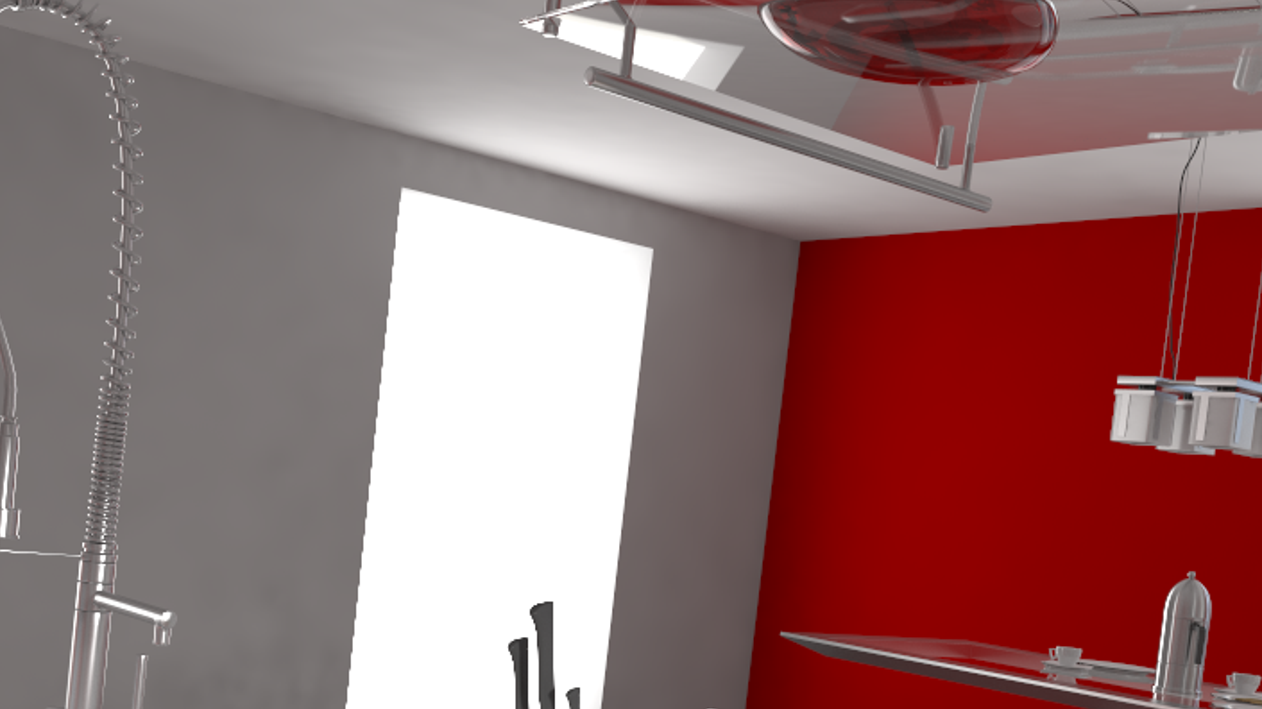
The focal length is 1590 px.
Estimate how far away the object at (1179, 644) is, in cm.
373.8
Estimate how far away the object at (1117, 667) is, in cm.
418.5
